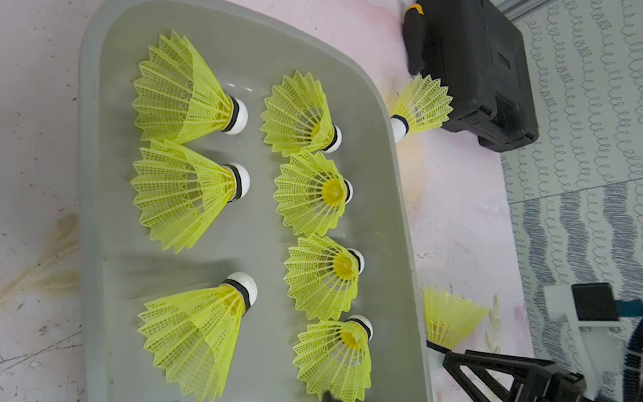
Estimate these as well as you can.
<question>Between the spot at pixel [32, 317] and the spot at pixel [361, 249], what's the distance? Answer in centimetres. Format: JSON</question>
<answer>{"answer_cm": 26.4}</answer>
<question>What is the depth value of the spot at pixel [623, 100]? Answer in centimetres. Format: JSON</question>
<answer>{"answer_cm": 66.4}</answer>
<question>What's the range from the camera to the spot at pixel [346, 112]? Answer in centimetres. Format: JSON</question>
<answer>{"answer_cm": 33.5}</answer>
